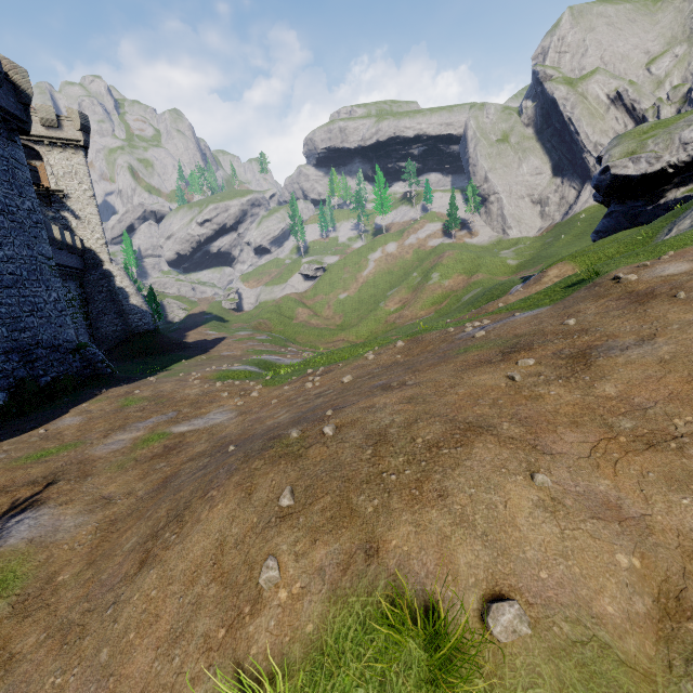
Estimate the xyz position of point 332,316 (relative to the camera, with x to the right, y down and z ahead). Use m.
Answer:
(-2.76, -6.08, 70.75)

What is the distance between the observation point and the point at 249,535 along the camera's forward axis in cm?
395

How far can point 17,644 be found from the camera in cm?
468

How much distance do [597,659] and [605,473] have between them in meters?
1.72

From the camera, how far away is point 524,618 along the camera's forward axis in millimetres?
2617

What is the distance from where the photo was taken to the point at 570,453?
3.89 m

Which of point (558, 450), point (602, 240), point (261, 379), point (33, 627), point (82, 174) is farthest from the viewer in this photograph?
point (82, 174)

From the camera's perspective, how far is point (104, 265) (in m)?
38.0

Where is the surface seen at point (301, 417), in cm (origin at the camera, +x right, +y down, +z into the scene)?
(-93, 147, 720)

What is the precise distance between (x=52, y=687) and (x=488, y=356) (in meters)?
7.84

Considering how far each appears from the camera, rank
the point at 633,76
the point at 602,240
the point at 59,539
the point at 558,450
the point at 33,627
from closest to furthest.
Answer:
the point at 558,450
the point at 33,627
the point at 59,539
the point at 602,240
the point at 633,76

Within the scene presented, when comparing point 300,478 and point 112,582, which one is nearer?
point 300,478

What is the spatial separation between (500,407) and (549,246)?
2589 inches

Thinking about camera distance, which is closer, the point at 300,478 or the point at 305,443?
the point at 300,478

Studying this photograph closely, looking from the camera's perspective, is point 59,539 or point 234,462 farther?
point 59,539

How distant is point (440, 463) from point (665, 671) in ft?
6.92

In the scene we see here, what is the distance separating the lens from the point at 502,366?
6.33m

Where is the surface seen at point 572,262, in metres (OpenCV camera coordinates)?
(12.88, -4.79, 19.77)

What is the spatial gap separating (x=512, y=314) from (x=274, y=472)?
31.0 ft

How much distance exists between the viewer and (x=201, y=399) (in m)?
13.9

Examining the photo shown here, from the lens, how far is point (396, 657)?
2.68m

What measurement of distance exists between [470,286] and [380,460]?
57.1 meters

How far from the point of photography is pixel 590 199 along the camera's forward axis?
65.1 metres
